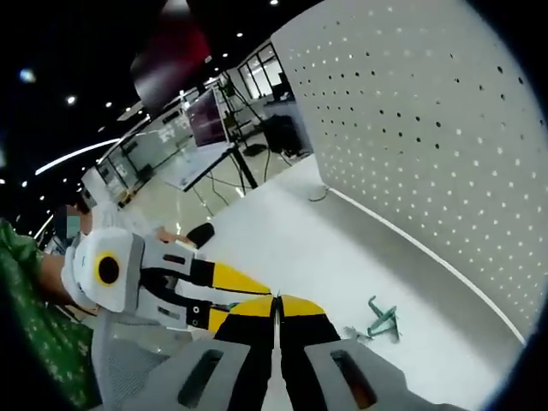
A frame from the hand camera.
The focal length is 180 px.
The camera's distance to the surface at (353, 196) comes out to 349 millimetres.
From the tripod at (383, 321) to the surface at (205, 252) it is 409 millimetres.
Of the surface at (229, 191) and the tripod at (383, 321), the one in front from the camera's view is the tripod at (383, 321).
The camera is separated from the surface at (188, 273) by 133 millimetres.
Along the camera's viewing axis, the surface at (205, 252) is 424 millimetres out.
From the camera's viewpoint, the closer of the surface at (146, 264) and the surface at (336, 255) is the surface at (146, 264).
